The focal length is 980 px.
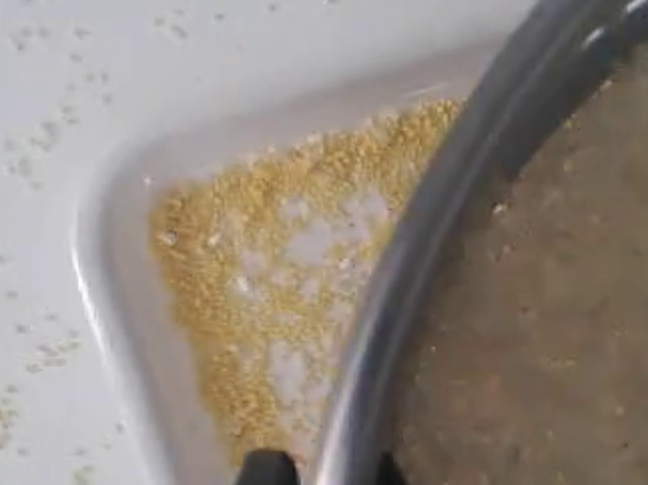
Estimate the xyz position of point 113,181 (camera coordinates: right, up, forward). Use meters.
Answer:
(-0.047, 0.014, 0.220)

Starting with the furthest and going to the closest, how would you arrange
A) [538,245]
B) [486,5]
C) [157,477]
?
[486,5] → [157,477] → [538,245]

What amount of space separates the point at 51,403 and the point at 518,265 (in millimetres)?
128

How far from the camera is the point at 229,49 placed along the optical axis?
0.23 meters

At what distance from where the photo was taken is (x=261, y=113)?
226 mm

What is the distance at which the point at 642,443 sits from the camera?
13.3 centimetres

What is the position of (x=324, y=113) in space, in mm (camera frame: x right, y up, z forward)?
(0, 30, 229)

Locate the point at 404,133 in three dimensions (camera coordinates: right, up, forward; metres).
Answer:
(0.019, 0.025, 0.231)

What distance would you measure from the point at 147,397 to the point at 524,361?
0.11 m

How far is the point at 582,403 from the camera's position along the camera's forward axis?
13.1 centimetres

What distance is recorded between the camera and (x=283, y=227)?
0.738 ft

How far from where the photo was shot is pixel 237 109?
22.5 centimetres

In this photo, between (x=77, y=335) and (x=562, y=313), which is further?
(x=77, y=335)

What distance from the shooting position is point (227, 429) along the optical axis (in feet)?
0.72

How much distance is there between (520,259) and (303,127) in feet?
0.35

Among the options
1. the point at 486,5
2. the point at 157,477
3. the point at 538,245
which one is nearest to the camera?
the point at 538,245

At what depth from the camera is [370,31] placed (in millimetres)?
234

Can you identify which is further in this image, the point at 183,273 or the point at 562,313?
the point at 183,273

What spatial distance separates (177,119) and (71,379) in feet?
0.21

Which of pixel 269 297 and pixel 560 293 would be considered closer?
pixel 560 293

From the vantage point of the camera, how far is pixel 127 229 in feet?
0.72

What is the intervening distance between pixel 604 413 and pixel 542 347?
13 millimetres
